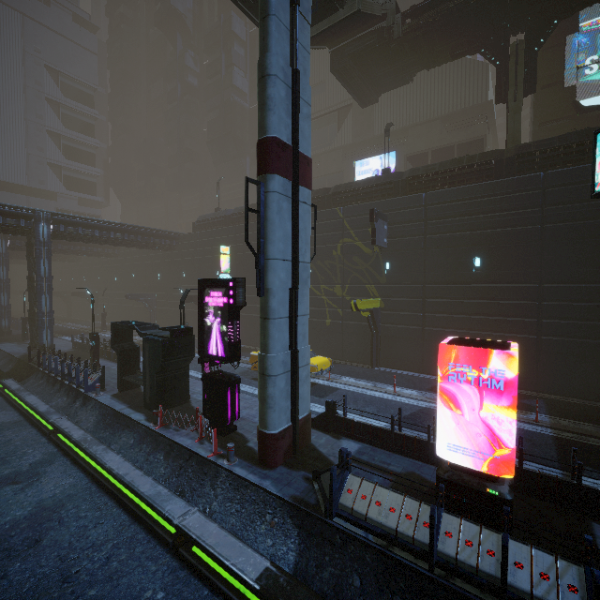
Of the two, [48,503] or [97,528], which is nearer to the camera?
[97,528]

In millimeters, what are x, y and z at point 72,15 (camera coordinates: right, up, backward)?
(-45516, 56966, -60062)

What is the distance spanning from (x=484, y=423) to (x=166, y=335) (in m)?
14.5

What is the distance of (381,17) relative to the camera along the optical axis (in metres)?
20.4

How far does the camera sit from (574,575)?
5.32m

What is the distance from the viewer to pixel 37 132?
55.7 metres

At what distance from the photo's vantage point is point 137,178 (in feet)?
211

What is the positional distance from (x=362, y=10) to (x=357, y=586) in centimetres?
2538

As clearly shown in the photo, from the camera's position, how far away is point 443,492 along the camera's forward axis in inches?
263

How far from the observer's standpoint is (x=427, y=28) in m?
20.3

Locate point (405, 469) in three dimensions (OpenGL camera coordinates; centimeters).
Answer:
(333, -535, -948)

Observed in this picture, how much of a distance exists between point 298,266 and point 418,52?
75.8 feet

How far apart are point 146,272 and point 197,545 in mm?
39352

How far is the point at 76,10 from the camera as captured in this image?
6253 cm

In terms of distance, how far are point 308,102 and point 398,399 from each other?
45.1 ft

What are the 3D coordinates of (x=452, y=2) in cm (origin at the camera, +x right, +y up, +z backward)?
(958, 1873, -1888)

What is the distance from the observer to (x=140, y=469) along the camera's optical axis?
32.9 ft

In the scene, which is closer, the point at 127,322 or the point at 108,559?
the point at 108,559

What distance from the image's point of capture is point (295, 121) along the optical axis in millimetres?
9586

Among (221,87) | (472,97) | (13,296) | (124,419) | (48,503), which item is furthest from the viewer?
(13,296)

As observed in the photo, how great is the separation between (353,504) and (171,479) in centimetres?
645

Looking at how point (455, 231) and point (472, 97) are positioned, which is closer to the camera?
point (455, 231)

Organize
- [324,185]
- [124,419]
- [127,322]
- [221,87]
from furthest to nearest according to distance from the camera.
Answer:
[221,87]
[324,185]
[127,322]
[124,419]
